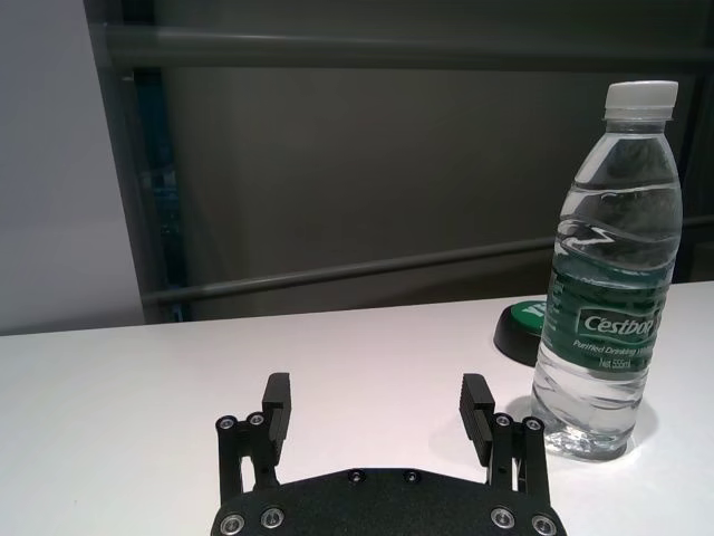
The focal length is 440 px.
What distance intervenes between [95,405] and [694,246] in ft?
5.094

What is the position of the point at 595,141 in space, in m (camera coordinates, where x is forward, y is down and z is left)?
(1.059, -0.308, -0.590)

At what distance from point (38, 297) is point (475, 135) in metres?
0.852

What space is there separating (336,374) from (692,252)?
1.385 metres

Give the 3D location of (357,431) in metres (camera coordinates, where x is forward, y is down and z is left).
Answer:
(0.315, 0.118, -0.003)

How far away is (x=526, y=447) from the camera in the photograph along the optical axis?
0.131 m

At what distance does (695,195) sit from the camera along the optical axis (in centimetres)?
124.5

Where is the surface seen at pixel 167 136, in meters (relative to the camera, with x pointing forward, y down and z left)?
(0.800, -0.240, 0.341)

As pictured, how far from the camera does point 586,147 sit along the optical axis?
1.058 meters

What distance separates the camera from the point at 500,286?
112.9 cm

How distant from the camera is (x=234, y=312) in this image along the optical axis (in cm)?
94.7

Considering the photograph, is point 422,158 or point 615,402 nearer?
point 615,402

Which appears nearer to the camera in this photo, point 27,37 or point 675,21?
point 27,37

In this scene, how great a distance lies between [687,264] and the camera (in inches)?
51.66

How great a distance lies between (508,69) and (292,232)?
0.507m

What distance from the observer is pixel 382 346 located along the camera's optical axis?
0.432 metres

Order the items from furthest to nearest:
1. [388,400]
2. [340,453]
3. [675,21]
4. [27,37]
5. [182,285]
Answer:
1. [675,21]
2. [182,285]
3. [27,37]
4. [388,400]
5. [340,453]

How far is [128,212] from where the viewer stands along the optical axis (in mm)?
503

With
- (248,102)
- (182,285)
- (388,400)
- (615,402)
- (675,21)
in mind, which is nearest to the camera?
(615,402)

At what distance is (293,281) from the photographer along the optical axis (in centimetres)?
83.2

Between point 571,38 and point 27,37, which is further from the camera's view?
point 571,38

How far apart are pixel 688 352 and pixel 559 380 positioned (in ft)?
0.747

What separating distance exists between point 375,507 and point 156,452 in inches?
10.12
